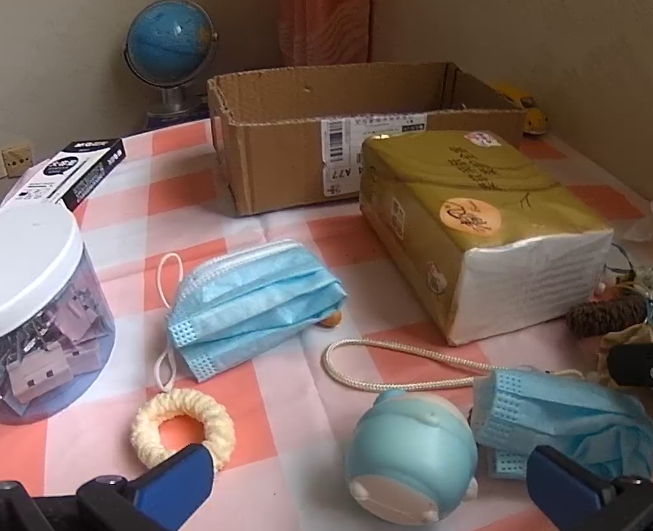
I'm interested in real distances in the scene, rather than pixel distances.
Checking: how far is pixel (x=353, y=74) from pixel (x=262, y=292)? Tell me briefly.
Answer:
Estimated: 27.8 cm.
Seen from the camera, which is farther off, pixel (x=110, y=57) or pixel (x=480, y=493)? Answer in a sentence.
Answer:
That would be pixel (x=110, y=57).
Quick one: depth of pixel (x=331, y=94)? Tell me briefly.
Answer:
Roughly 42.3 cm.
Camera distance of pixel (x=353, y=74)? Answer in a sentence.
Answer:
That's 41.9 cm.
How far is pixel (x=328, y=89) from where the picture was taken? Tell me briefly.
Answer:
42.0 cm.
